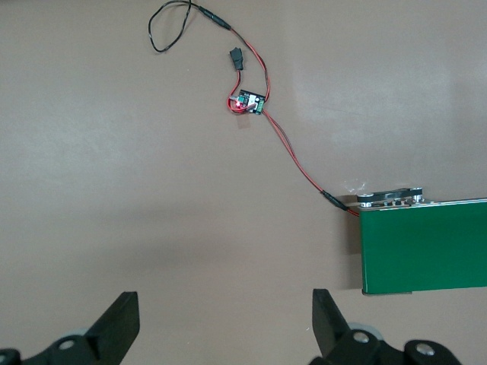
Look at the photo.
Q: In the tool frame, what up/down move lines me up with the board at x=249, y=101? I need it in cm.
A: Go 18.5 centimeters up.
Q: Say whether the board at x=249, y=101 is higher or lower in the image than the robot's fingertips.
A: In the image, the board at x=249, y=101 appears higher than the robot's fingertips.
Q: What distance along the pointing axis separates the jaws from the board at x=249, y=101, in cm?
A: 40.3 centimeters along the approach axis.
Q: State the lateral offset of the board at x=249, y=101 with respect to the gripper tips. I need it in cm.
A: 1.7 centimeters to the right or so.
